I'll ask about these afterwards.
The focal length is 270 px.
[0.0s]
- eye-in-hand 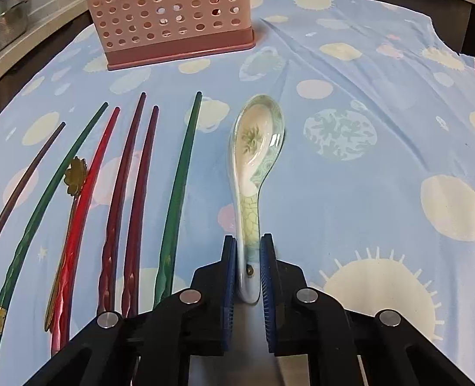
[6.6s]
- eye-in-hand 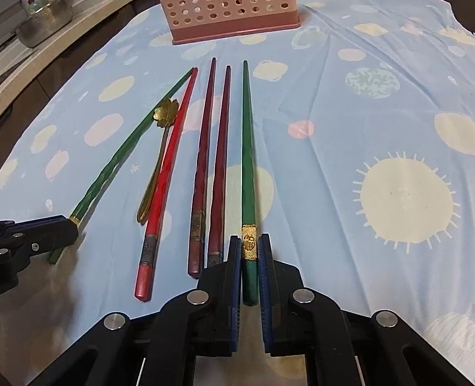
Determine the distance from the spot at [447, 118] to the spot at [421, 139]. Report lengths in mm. 43
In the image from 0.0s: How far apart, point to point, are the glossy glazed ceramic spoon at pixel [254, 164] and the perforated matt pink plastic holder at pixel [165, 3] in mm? 204
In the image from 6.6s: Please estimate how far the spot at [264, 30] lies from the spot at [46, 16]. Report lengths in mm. 828
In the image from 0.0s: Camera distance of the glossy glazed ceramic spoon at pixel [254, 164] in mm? 156
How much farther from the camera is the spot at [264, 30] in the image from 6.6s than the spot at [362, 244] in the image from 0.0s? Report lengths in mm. 180
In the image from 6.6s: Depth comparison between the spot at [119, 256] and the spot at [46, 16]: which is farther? spot at [46, 16]
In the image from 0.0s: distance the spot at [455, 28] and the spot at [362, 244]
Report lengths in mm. 976
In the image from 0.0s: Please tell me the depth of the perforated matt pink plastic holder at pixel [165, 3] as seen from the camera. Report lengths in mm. 217
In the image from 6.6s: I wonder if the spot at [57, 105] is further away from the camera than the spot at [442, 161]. Yes.
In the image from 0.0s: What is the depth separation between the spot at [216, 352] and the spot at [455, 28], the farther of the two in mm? 482
